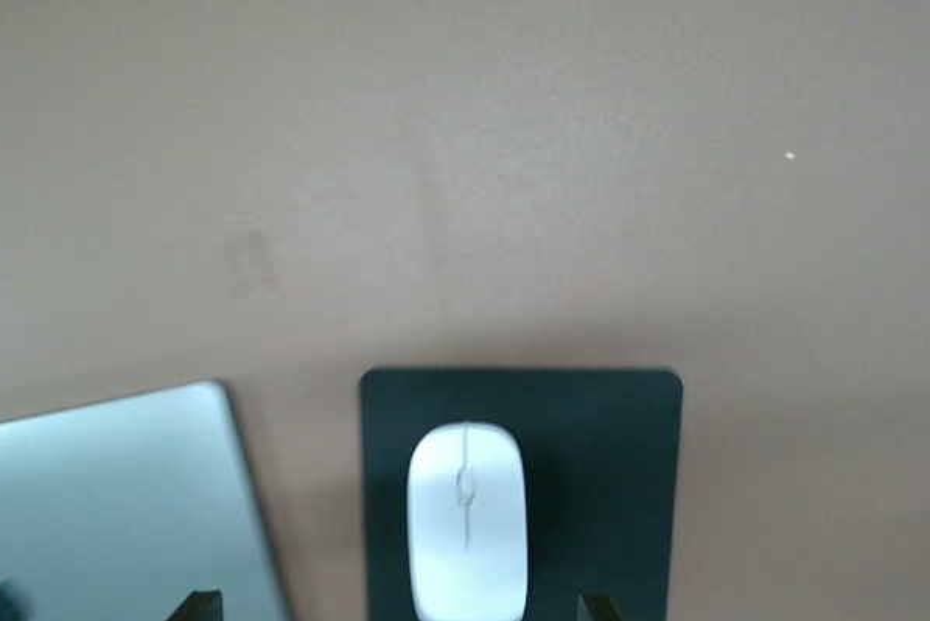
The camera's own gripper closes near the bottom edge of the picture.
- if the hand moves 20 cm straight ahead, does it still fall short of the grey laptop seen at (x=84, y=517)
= No
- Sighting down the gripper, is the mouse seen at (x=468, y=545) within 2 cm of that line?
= No
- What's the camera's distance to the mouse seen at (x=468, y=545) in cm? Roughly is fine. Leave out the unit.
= 30
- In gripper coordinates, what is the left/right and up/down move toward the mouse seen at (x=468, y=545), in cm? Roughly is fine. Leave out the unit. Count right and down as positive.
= (2, 3)
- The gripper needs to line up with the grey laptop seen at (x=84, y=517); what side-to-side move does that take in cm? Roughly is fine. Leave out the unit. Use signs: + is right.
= -18
